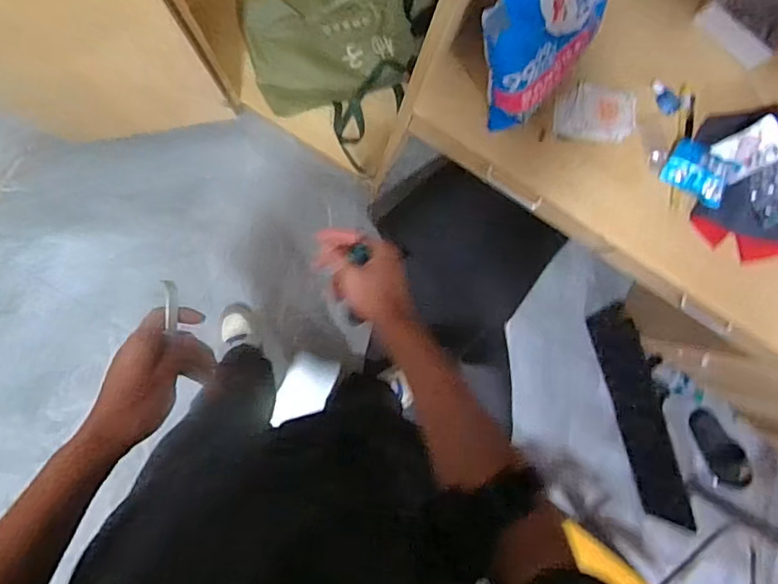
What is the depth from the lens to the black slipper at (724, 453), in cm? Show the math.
Edges: (699, 407), (742, 489)
Real size parallel to the image plane ~ 25.4 cm
Apparent size = sqrt((742 - 699)**2 + (489 - 407)**2) = 93 px
Focal length ~ 540 px
Distance = focal length * real size / apparent size = 540 * 25.4 / 93 = 147.5 cm
